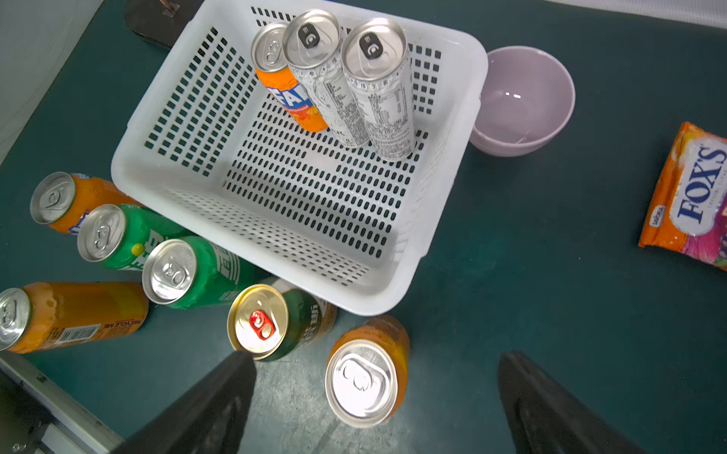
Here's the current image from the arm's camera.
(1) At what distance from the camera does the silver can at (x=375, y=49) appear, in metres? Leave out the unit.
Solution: 0.207
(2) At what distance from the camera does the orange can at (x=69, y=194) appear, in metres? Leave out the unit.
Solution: 0.270
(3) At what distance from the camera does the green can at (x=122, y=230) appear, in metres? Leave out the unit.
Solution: 0.253
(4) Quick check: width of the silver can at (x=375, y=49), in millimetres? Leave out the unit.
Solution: 54
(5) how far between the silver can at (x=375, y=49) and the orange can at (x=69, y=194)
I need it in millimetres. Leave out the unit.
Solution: 345
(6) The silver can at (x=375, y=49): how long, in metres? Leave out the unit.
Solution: 0.140
